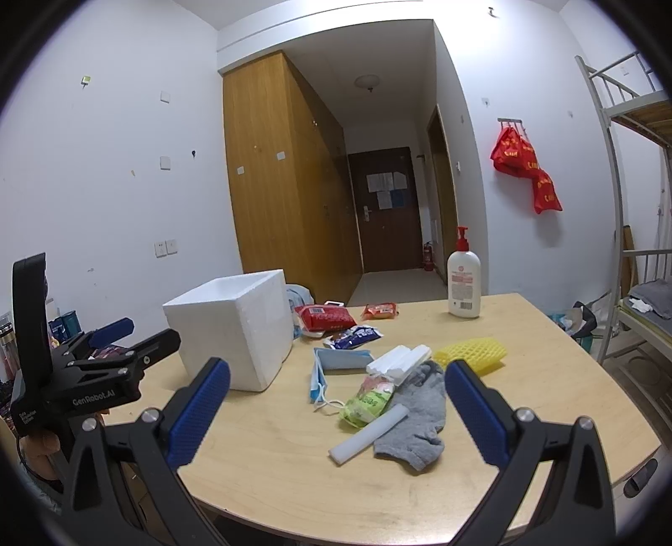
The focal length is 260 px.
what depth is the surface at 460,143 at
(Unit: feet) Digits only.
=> 5.3
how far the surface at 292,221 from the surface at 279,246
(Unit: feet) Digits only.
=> 0.7
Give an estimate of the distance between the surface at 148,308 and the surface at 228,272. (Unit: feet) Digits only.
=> 2.6
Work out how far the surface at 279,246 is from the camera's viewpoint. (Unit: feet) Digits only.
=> 6.2
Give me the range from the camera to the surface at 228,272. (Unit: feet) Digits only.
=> 6.0
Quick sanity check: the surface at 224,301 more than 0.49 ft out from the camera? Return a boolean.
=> true
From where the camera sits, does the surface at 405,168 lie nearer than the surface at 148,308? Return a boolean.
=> false
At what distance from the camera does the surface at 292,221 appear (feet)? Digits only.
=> 6.0
